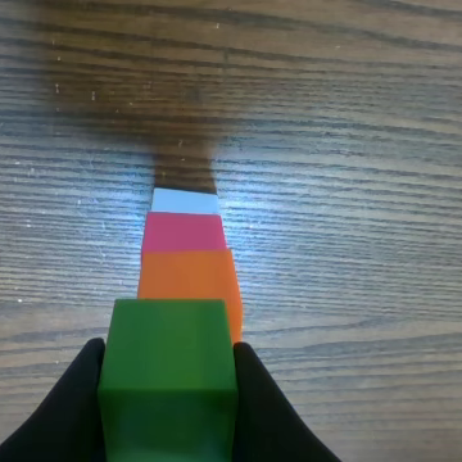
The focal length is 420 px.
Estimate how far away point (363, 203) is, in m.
0.17
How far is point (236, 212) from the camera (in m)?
0.17
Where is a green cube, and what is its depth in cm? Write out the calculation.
Position in the image: (168, 390)
Opposite edges: (100, 381), (235, 381)
Apparent size = 235 - 100 = 135 px
Actual size ≈ 2.5 cm
Depth = focal length × actual size / apparent size = 420 × 2.5 / 135 = 7.8 cm
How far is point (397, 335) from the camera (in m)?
0.20
